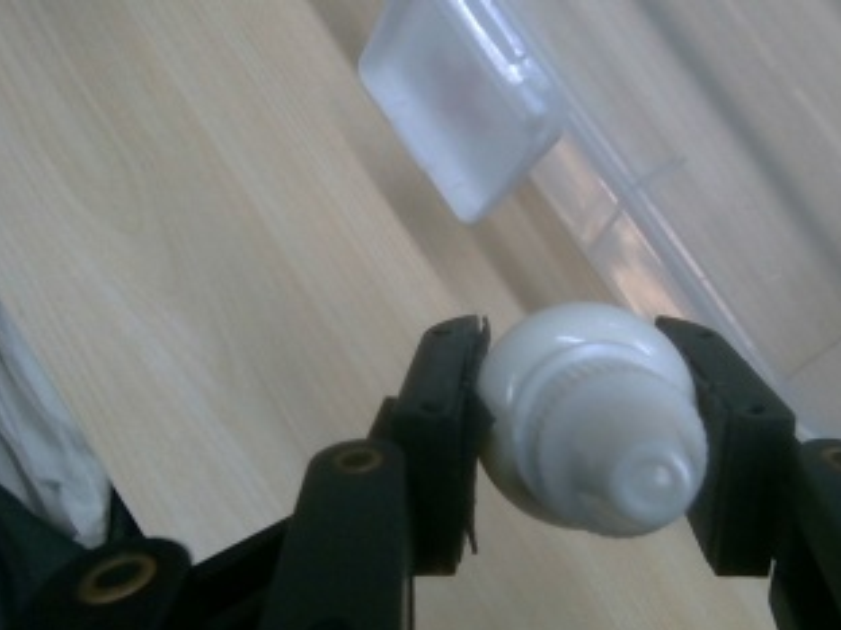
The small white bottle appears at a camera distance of 2.6 in.
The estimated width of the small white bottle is 1.1 in.
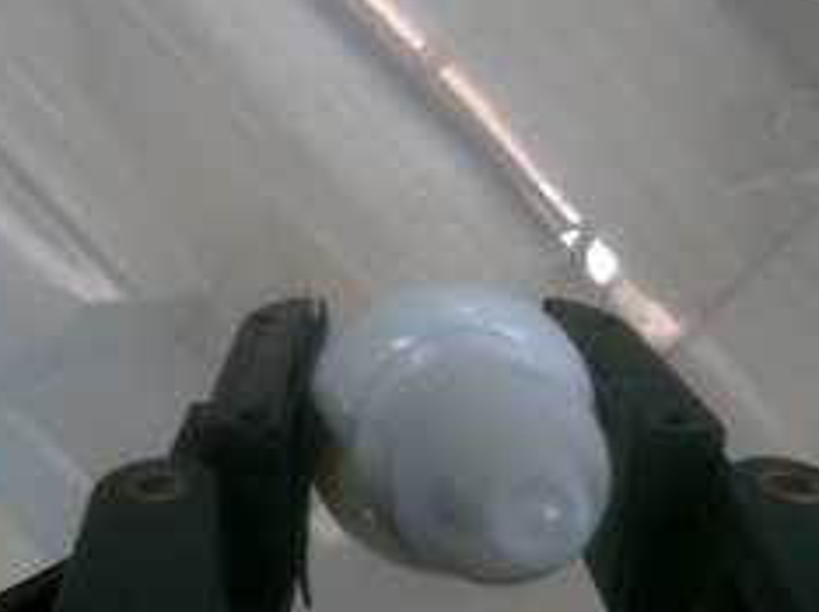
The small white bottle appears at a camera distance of 2.6 in.
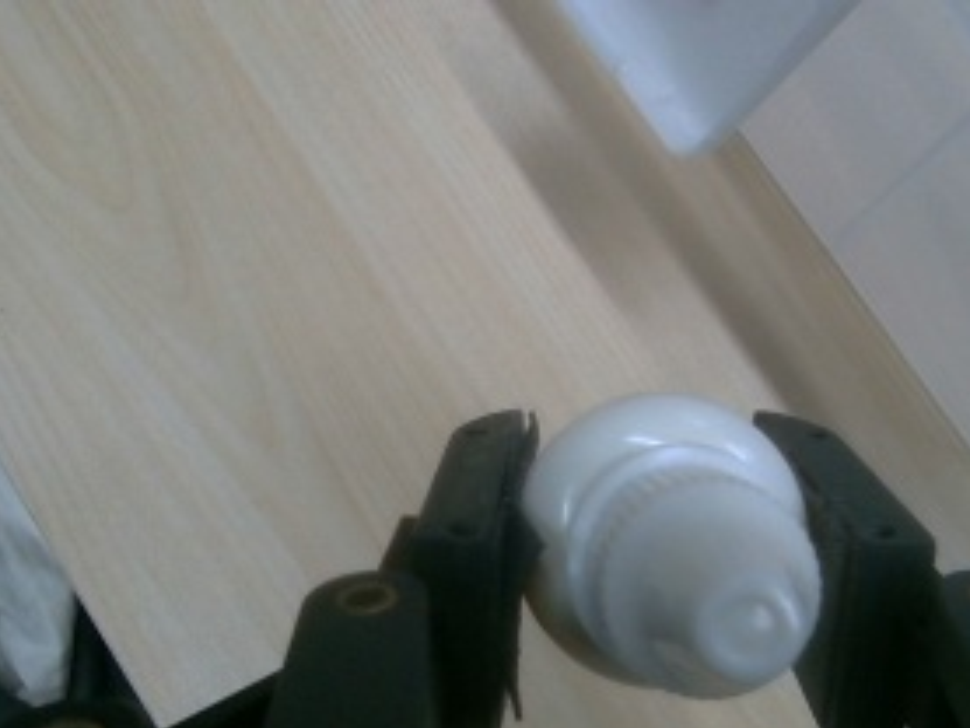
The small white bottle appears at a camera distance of 2.6 in.
